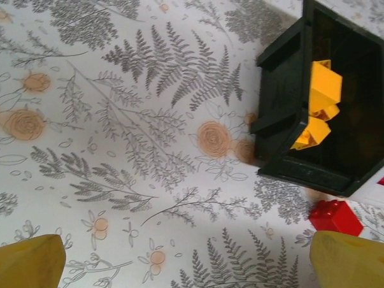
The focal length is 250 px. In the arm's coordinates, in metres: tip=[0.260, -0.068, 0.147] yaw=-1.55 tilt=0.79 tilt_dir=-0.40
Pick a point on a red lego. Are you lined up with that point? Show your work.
Red lego: pixel (335, 217)
Where the gripper would land if it went straight down: (127, 229)
Error right in the picture ≈ 0.213 m
Error up in the picture ≈ 0.008 m
Picture right, in the arm's axes = (cos(yaw), sin(yaw)) = (cos(-1.55), sin(-1.55)) = (0.021, -1.000)
Picture up, in the arm's axes = (-sin(yaw), cos(yaw)) = (1.000, 0.021)
Move = error right · picture right + error up · picture up = 0.213 · (0.021, -1.000) + 0.008 · (1.000, 0.021) = (0.012, -0.213) m
Target = tip + move = (0.260, -0.068) + (0.012, -0.213) = (0.272, -0.281) m
Distance to move = √(0.012² + (-0.213)²) = 0.213 m
Lined up (within 0.02 m)? 0.213 ≥ 0.02, so no
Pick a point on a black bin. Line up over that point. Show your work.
Black bin: pixel (345, 143)
Where the gripper would land if it went straight down: (127, 229)
Error right in the picture ≈ 0.240 m
Error up in the picture ≈ 0.090 m
Picture right, in the arm's axes = (cos(yaw), sin(yaw)) = (cos(-1.55), sin(-1.55)) = (0.021, -1.000)
Picture up, in the arm's axes = (-sin(yaw), cos(yaw)) = (1.000, 0.021)
Move = error right · picture right + error up · picture up = 0.240 · (0.021, -1.000) + 0.090 · (1.000, 0.021) = (0.095, -0.238) m
Target = tip + move = (0.260, -0.068) + (0.095, -0.238) = (0.355, -0.306) m
Distance to move = √(0.095² + (-0.238)²) = 0.256 m
Lined up already (within 0.02 m)? 0.256 ≥ 0.02, so no
